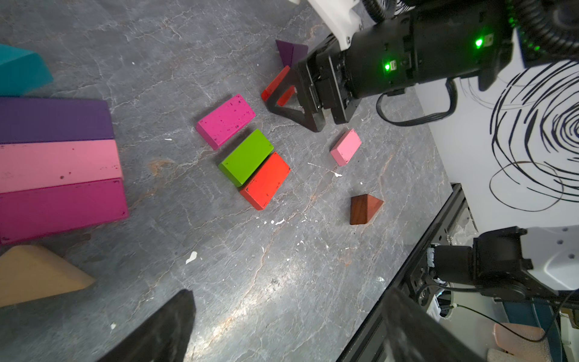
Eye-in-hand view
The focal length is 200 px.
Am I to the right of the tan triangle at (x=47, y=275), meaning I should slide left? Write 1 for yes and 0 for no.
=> 1
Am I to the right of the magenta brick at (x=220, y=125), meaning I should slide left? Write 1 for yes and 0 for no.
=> 1
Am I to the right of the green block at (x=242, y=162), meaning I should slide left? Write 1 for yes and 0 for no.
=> 1
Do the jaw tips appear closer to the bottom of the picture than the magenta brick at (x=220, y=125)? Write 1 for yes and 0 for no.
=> 1
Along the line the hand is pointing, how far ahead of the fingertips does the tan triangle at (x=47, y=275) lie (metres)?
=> 0.019 metres
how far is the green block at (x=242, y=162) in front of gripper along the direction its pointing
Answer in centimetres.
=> 13.5 centimetres
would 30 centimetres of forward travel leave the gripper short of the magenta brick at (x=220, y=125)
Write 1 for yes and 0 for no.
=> 0
